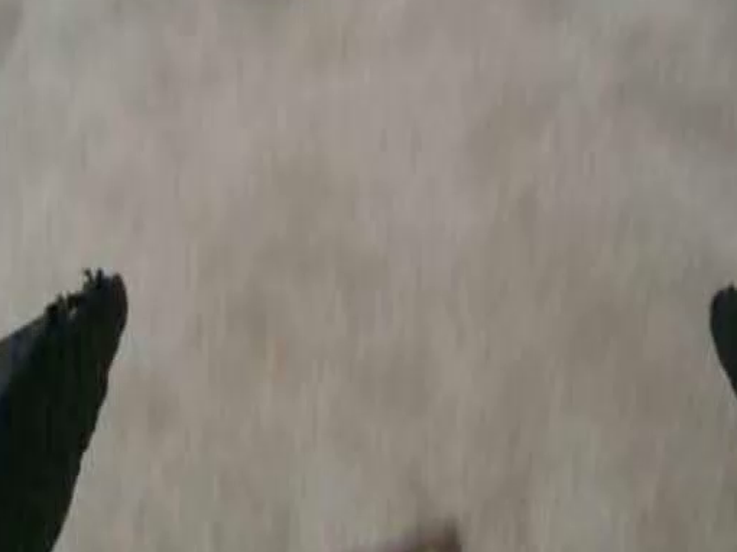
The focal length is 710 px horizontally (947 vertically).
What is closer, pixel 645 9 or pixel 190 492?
pixel 190 492

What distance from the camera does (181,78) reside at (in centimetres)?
57.6

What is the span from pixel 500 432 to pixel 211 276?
193 mm

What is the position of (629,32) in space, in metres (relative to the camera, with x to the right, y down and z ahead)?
(0.195, -0.137, 0.530)

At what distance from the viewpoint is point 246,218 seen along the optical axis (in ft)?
1.509

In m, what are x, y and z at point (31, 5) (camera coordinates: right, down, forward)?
(-0.338, -0.203, 0.697)

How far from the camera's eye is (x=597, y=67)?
50.9cm

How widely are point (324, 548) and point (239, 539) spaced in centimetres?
4.1

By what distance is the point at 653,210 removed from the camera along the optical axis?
0.417 metres

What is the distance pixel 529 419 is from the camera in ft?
1.127

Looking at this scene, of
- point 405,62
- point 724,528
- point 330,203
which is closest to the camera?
point 724,528

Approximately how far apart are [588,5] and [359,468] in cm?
36.6

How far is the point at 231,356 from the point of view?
0.391 metres

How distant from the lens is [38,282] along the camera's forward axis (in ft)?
1.475

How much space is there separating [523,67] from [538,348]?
0.212m

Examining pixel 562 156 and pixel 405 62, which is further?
pixel 405 62

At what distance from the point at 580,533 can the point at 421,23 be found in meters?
0.364

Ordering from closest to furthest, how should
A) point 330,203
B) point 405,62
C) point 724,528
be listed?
point 724,528, point 330,203, point 405,62

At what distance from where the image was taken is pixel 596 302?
1.250 feet

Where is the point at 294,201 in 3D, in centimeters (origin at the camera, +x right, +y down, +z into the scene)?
(-5.0, -3.7, 46.4)

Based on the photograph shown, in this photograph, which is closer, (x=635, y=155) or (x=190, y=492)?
(x=190, y=492)

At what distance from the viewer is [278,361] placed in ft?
1.260

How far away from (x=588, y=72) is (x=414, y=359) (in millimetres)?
235
